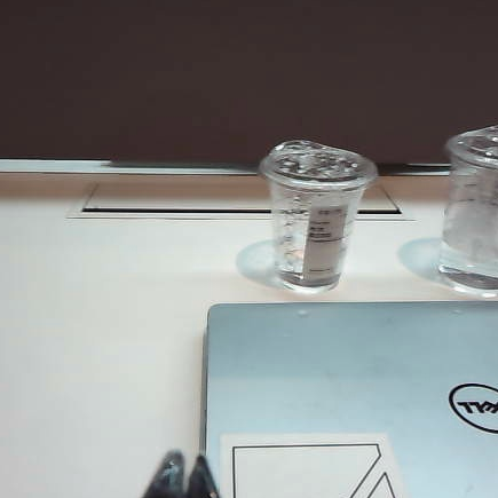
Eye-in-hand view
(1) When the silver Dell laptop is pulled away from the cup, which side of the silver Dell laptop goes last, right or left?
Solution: left
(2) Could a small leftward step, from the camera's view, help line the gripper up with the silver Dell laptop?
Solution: no
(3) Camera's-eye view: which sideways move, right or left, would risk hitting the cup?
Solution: right
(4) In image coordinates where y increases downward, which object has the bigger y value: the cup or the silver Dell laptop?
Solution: the silver Dell laptop
